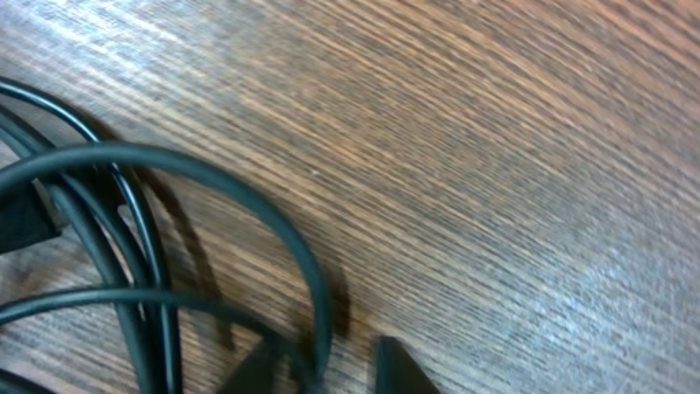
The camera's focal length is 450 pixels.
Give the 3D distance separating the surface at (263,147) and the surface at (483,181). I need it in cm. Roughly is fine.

5 cm

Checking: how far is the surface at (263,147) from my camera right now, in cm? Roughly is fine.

9 cm

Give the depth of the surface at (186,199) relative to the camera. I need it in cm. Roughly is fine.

9 cm

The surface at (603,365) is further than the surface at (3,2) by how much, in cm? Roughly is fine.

2 cm

